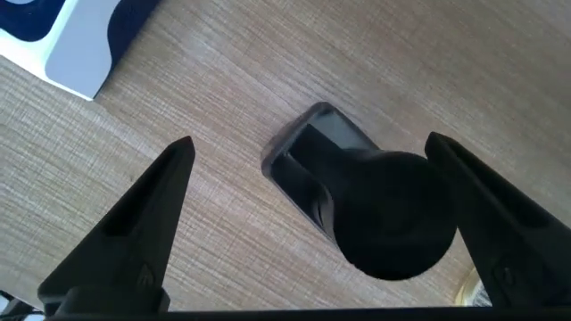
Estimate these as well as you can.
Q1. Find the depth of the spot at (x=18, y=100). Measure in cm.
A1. 19.4

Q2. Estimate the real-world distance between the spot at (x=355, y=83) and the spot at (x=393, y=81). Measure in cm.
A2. 3.1

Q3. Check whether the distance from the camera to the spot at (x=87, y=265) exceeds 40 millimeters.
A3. yes

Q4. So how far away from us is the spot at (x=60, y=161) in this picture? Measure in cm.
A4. 19.8

